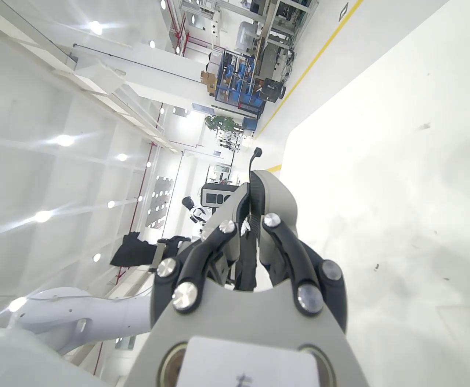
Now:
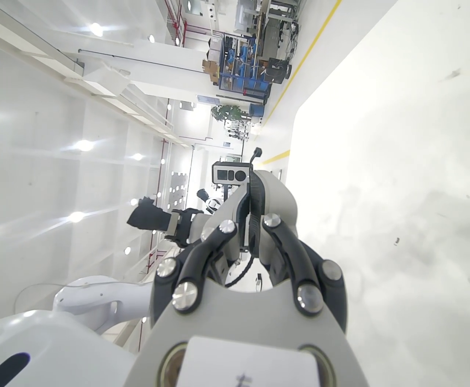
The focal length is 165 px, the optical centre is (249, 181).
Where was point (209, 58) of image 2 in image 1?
[207, 70]
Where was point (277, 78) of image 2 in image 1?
[272, 97]
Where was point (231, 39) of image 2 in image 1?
[231, 55]
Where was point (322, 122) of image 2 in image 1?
[313, 149]
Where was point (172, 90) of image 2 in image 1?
[168, 95]
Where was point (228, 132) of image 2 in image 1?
[220, 142]
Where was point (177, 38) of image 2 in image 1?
[177, 47]
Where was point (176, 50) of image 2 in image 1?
[176, 58]
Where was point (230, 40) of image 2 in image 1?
[229, 57]
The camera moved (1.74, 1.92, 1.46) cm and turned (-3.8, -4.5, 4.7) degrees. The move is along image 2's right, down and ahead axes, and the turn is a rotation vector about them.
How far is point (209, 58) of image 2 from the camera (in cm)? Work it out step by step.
Same point in image 1: (207, 70)
Lens distortion: small
Without the rotation = (207, 70) rotated by (3.8, 4.5, -4.7) degrees = (209, 59)
Shift in y = 59 − 58 = 1 px, too small to triangulate
Estimated depth ≈ 427.0 cm
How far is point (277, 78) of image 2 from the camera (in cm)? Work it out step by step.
Same point in image 1: (272, 97)
Lens distortion: small
Without the rotation = (272, 97) rotated by (3.8, 4.5, -4.7) degrees = (279, 79)
Shift in x = 279 − 277 = 2 px, too small to triangulate
Estimated depth ≈ 336.3 cm
